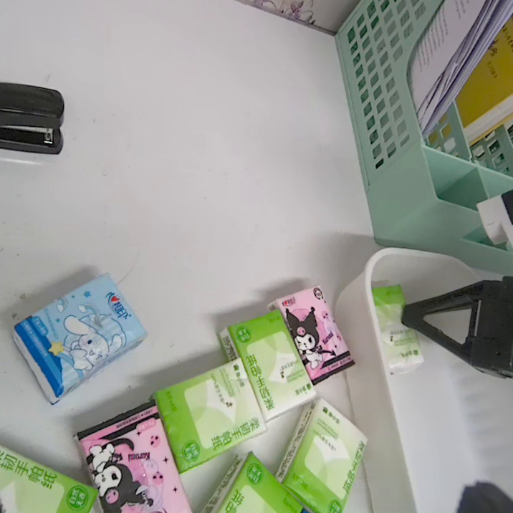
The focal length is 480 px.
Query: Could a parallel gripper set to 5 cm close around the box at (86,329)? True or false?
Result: false
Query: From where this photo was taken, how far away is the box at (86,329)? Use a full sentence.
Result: Seen from the camera, the box at (86,329) lies at a depth of 33.5 cm.
